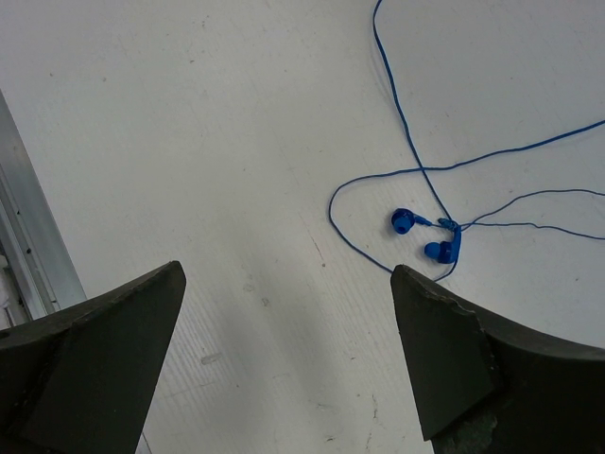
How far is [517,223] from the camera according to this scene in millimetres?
269

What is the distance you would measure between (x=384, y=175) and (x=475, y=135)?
8.4cm

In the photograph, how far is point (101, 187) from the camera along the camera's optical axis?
0.26 m

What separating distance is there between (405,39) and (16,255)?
33.0 cm

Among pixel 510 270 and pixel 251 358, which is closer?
pixel 251 358

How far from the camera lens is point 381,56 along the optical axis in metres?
0.29

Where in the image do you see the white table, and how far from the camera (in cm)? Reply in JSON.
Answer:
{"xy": [189, 113], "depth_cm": 27.3}

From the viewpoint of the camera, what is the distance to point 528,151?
29.1 cm

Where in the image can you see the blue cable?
[404,119]

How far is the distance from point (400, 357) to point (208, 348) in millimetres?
131

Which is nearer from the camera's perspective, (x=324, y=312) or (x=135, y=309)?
(x=135, y=309)

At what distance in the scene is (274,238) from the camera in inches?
10.32

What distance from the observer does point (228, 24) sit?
0.29 metres

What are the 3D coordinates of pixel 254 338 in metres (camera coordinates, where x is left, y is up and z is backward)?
(0.032, -0.071, -0.249)

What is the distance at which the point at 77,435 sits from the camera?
0.08m

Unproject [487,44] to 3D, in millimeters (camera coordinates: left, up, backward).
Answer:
(-153, 156, -304)

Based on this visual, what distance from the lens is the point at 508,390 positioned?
7.2cm

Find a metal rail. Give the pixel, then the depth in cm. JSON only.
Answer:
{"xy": [33, 246], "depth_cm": 24.8}

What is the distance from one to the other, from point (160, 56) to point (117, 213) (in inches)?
4.90

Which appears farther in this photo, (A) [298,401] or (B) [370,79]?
(B) [370,79]
